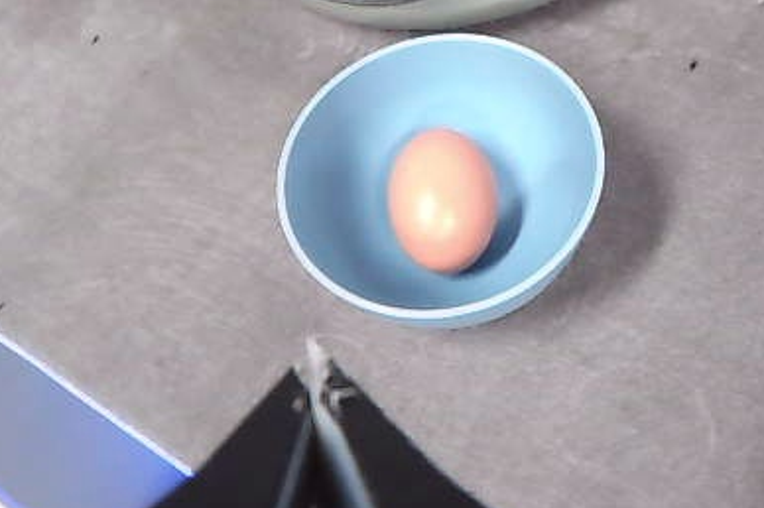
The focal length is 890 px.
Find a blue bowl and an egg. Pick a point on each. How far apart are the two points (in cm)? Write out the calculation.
Blue bowl: pixel (487, 89), depth ≈ 36.0 cm
Egg: pixel (444, 188), depth ≈ 34.1 cm
Difference across the image ≈ 4.5 cm
Depth difference = 36.0 - 34.1 = 1.9 cm
Total distance = √(difference across the image² + depth difference²) = √(4.5² + 1.9²) = 4.9 cm
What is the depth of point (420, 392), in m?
0.35
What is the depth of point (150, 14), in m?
0.48
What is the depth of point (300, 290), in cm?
38.2
